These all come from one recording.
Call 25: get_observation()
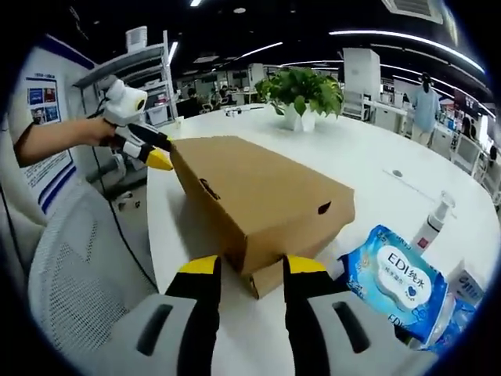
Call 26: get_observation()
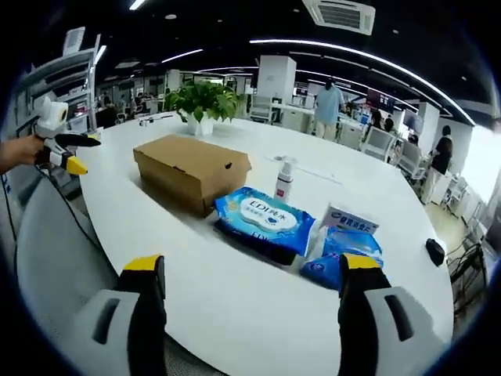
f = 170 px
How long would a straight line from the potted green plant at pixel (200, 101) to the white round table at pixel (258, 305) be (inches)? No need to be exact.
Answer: 31
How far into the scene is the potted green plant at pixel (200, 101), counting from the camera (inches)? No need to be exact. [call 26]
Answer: 27
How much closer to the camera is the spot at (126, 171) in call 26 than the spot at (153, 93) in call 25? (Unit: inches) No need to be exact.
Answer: 60
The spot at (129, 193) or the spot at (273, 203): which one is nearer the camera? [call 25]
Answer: spot at (273, 203)
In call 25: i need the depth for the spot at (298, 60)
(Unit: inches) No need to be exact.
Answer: 186
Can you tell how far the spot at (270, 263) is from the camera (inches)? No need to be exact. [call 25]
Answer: 4
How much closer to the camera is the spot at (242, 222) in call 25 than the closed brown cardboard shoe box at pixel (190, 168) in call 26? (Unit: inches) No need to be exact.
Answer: 8
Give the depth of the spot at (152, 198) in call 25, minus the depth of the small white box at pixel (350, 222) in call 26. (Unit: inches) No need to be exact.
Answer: 4
